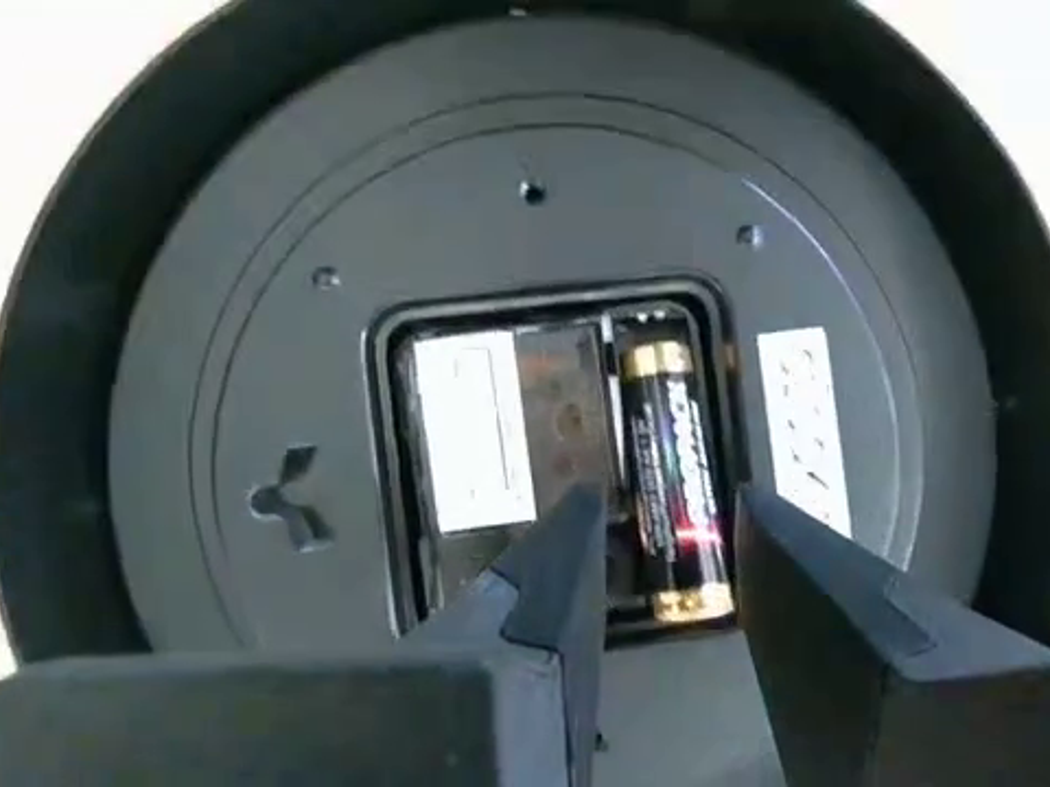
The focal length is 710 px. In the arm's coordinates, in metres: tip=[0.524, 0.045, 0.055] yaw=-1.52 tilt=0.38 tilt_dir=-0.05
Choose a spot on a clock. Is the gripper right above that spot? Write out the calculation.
Clock: at (206, 438)
Going straight down, the gripper lands at: (653, 480)
Gap right in the image ≈ -0.089 m
Gap up in the image ≈ 0.011 m
Image right, in the arm's axes = (cos(yaw), sin(yaw)) = (cos(-1.52), sin(-1.52)) = (0.051, -0.999)
Image up, in the arm's axes = (-sin(yaw), cos(yaw)) = (0.999, 0.051)
Move = gap right × image right + gap up × image up = -0.089 × (0.051, -0.999) + 0.011 × (0.999, 0.051) = (0.006, 0.089) m
Goal = tip + move = (0.524, 0.045) + (0.006, 0.089) = (0.530, 0.134) m
Distance to move = √(0.006² + 0.089²) = 0.089 m
Lined up (within 0.02 m)? 0.089 ≥ 0.02, so no
